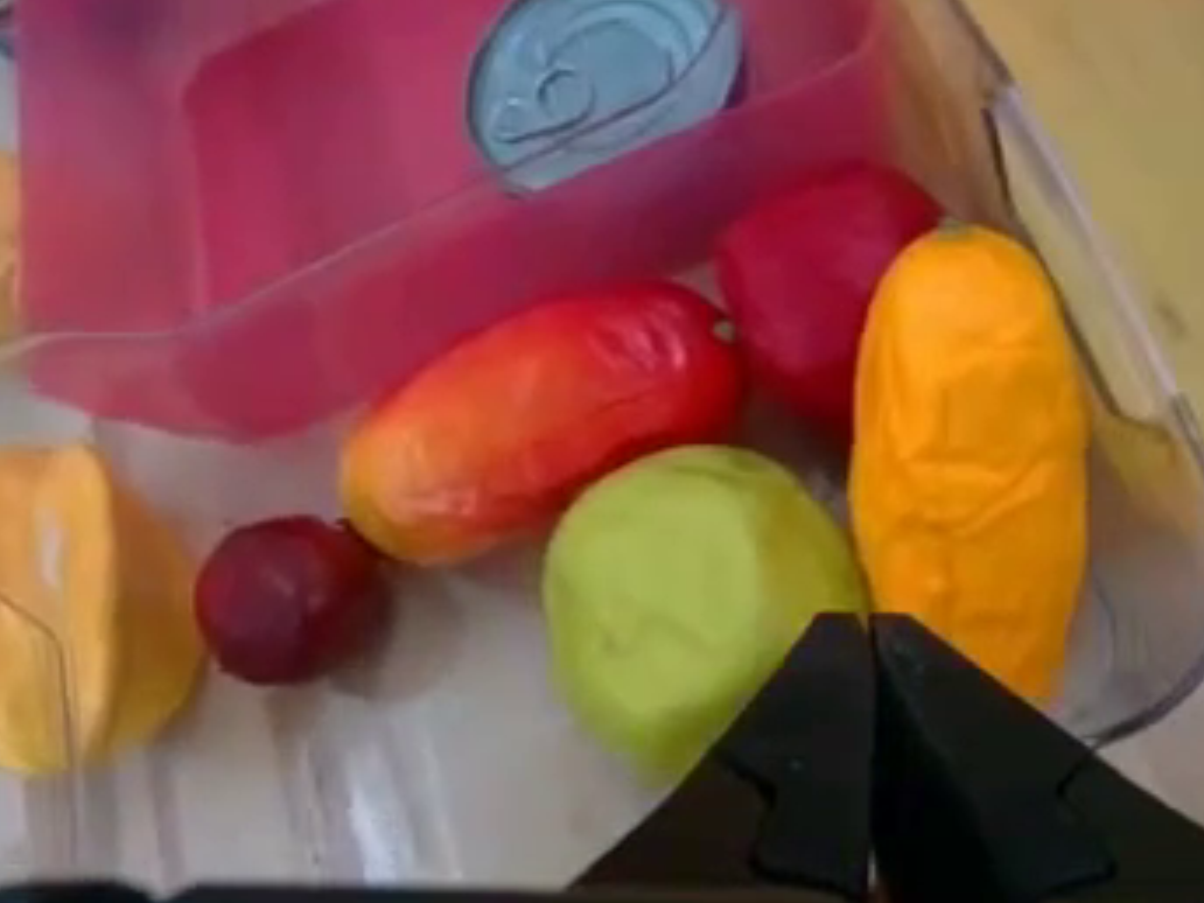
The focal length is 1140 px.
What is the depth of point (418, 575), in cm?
33.5
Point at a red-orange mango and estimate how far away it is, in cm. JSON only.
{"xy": [540, 414], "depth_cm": 27.7}
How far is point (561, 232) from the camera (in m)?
0.298
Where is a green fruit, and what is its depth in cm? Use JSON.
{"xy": [701, 600], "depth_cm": 23.5}
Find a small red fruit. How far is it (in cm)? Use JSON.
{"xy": [292, 589], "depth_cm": 30.1}
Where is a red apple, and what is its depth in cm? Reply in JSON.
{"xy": [827, 271], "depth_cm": 26.2}
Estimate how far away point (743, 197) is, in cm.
30.3
